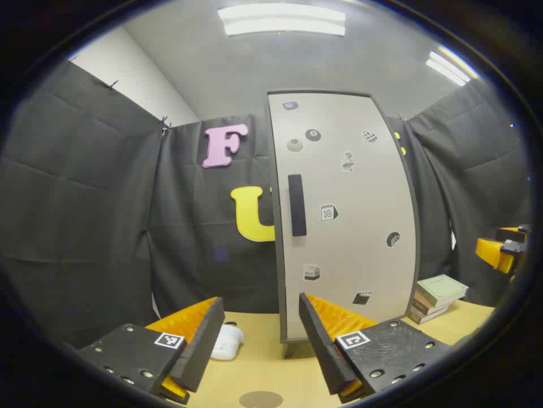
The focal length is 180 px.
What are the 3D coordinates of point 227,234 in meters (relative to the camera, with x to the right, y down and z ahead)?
(-0.243, 0.192, 0.957)

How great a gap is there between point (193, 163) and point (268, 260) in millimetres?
837

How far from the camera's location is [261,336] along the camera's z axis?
583mm

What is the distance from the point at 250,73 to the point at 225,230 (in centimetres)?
230.4

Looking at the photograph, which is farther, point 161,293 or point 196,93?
point 196,93

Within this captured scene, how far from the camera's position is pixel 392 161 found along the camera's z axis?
404mm

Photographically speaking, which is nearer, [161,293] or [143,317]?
[143,317]

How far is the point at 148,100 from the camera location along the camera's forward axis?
131.5cm

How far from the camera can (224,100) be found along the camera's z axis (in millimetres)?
2363

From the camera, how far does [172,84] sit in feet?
5.770

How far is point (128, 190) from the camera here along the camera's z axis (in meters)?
0.812

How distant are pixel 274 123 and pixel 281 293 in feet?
1.771

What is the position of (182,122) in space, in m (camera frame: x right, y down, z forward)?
(-1.274, -1.364, 2.176)

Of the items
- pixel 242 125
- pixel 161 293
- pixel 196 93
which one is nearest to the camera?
pixel 161 293

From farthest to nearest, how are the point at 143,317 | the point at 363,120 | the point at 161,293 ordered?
the point at 161,293 → the point at 143,317 → the point at 363,120

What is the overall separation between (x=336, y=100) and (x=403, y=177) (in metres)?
0.336

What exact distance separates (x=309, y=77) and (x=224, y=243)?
2506 mm

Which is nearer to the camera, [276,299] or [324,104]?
[324,104]

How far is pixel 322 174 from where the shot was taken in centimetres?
43.7

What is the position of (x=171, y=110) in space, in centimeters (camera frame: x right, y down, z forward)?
(-129.7, -141.7, 183.4)

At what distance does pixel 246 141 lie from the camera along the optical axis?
113.4 centimetres

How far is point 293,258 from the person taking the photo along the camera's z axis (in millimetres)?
422

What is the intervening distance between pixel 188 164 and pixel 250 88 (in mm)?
1942
